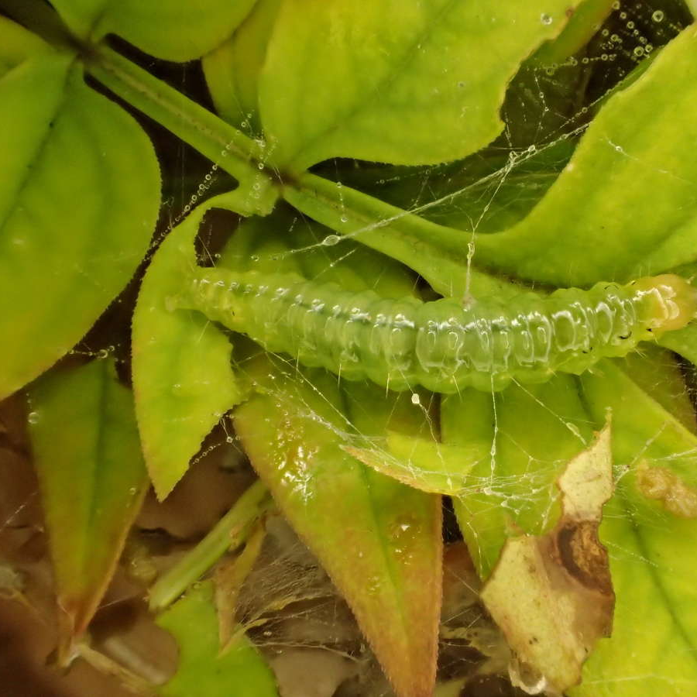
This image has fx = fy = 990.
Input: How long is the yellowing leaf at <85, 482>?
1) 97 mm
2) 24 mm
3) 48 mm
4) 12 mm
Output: 4
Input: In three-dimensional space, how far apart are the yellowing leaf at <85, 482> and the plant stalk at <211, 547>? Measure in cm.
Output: 0.6 cm.
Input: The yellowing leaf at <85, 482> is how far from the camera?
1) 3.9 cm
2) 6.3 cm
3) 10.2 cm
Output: 1
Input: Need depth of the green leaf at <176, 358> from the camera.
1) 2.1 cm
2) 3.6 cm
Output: 2
